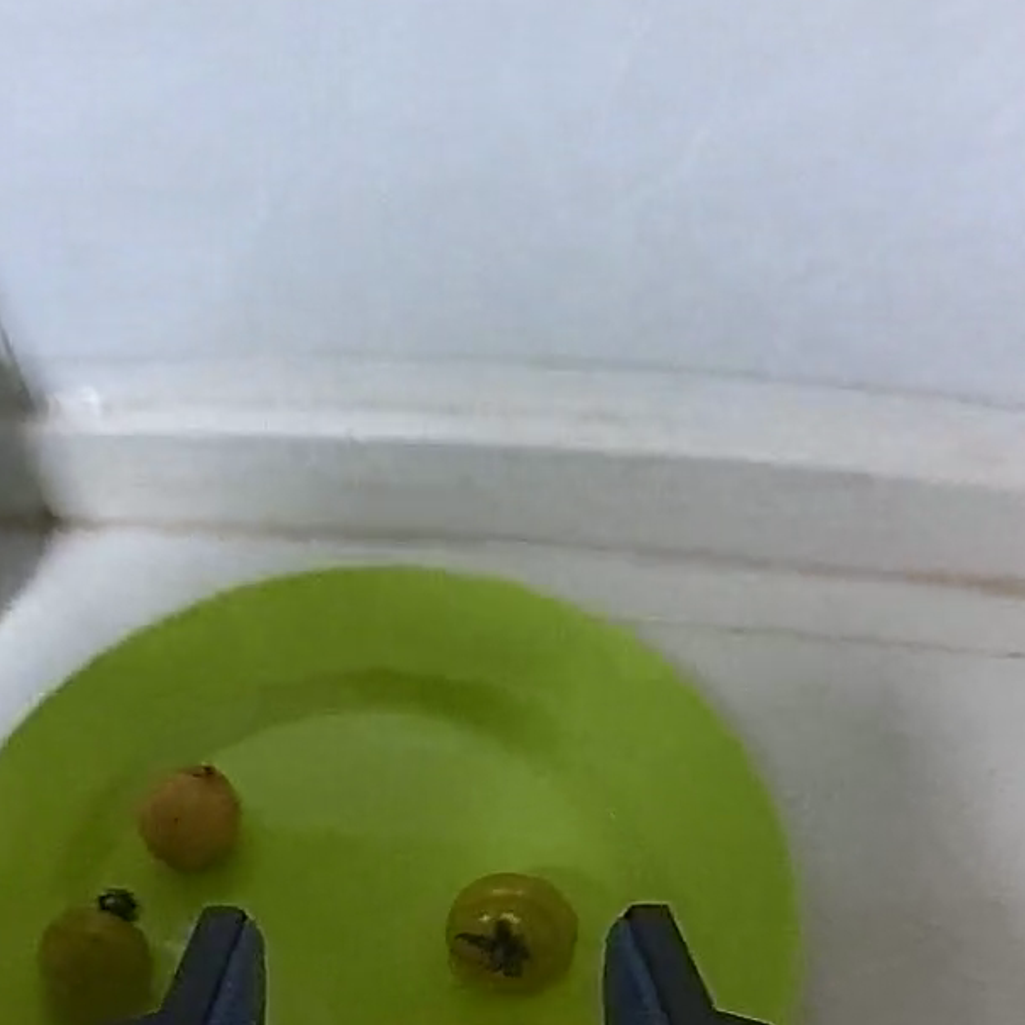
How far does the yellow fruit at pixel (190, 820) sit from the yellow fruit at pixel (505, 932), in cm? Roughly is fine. 9
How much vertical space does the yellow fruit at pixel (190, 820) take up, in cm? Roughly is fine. 3
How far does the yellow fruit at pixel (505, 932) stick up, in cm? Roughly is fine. 3
